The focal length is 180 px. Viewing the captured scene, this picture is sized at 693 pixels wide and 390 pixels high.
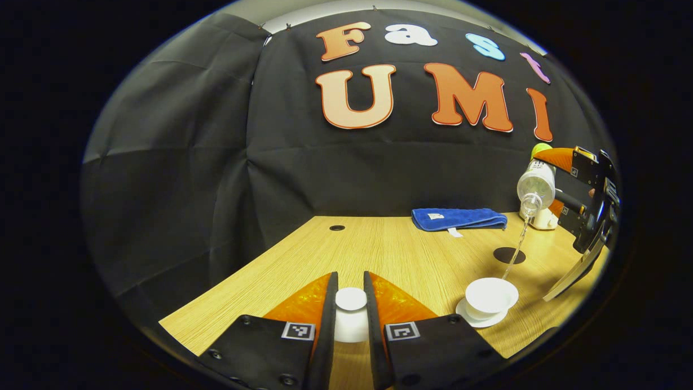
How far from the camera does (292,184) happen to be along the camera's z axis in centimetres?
73.7

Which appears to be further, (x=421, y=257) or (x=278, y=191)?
(x=278, y=191)

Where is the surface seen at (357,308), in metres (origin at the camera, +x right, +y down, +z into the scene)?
(0.007, 0.081, 0.092)

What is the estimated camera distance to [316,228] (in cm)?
65.2

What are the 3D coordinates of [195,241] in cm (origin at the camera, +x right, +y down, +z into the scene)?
(-47.3, 16.2, 40.1)

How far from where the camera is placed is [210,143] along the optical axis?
46.2 centimetres

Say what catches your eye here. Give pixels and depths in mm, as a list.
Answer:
- round white lid (350,299): 101 mm

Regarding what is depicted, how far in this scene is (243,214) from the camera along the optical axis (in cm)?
64.0

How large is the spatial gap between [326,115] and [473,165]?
62.5cm

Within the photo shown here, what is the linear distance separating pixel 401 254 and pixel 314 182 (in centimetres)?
47.0

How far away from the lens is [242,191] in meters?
0.637

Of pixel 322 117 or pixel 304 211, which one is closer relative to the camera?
pixel 322 117

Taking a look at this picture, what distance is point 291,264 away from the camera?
37.6 cm

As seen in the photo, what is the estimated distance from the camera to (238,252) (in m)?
0.583

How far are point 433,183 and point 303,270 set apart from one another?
22.67 inches

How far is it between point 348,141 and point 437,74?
50.5cm

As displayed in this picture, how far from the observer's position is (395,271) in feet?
1.135

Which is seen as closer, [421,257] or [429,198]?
[421,257]
